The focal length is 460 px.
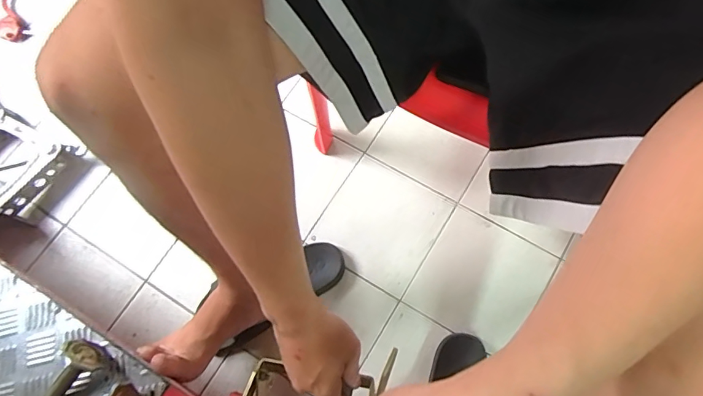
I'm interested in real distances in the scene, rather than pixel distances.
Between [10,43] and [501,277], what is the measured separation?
107.9cm

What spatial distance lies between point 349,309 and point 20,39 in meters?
0.88

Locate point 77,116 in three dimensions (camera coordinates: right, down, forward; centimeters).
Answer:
(-19.0, -5.7, 35.0)

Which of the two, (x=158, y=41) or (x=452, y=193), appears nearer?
(x=158, y=41)

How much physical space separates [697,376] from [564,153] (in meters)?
0.17

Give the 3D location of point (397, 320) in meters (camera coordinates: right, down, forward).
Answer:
(0.081, 0.203, 0.750)

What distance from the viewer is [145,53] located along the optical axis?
24.6 centimetres

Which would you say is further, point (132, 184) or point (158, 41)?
point (132, 184)

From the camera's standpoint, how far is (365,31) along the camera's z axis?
1.306 feet

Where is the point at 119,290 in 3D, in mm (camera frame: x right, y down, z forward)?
(-385, 156, 829)

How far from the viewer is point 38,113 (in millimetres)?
954

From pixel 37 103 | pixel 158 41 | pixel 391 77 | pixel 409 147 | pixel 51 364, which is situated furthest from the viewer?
pixel 37 103

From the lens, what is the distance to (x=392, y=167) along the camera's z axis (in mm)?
848

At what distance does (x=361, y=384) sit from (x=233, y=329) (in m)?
0.26

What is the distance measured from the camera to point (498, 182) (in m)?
0.41

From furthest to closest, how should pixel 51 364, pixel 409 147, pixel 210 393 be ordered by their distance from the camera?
pixel 409 147 > pixel 210 393 > pixel 51 364

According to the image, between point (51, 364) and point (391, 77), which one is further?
point (51, 364)

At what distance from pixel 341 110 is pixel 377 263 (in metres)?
0.39

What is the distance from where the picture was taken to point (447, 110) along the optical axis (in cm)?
45.6

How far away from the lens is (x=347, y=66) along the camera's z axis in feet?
1.37

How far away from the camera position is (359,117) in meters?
0.46

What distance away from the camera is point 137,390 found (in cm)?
59.6

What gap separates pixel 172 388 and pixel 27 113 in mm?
667
